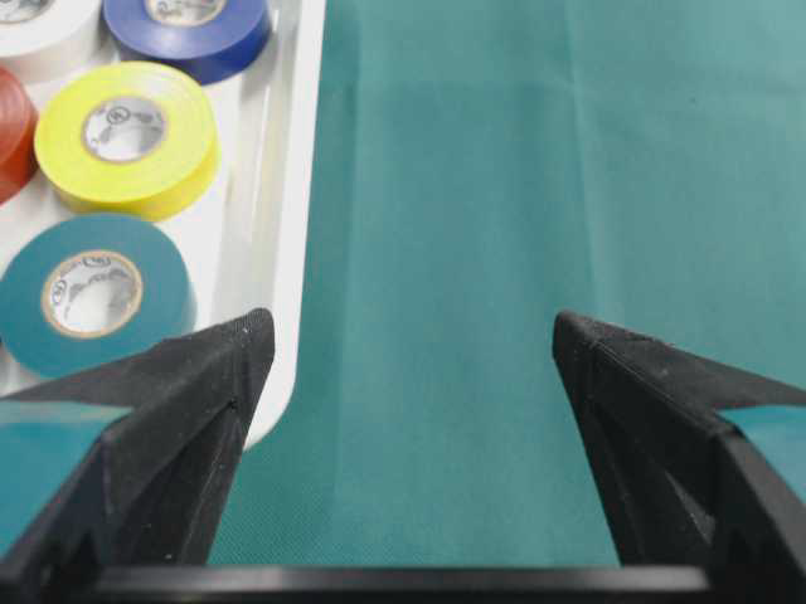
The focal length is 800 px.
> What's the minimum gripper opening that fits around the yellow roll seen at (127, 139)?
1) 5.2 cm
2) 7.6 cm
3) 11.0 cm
2) 7.6 cm
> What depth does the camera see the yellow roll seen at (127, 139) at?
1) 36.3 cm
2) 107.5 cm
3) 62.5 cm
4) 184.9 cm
1) 36.3 cm
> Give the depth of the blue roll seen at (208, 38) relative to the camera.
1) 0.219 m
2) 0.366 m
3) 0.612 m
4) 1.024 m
2) 0.366 m
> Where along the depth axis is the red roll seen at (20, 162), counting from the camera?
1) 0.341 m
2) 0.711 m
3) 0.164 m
1) 0.341 m
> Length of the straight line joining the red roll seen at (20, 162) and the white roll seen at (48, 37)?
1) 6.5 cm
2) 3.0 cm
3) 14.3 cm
1) 6.5 cm
